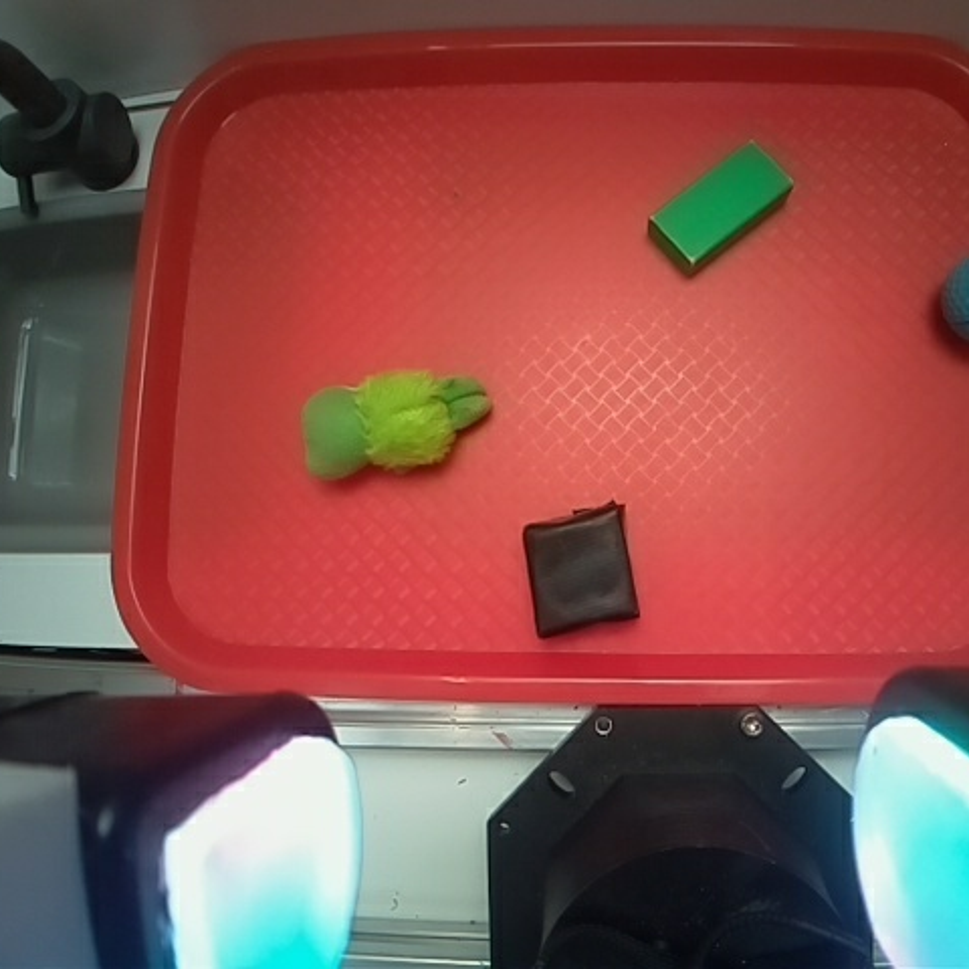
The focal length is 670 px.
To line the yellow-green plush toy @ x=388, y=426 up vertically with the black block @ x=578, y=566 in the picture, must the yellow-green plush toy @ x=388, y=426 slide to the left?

no

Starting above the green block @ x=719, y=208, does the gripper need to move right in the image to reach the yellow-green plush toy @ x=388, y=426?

no

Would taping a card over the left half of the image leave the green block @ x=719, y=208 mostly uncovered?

yes

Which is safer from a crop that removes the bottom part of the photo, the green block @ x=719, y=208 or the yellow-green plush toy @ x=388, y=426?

the green block

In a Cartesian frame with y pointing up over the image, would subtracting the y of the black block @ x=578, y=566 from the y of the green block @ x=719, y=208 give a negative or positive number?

positive

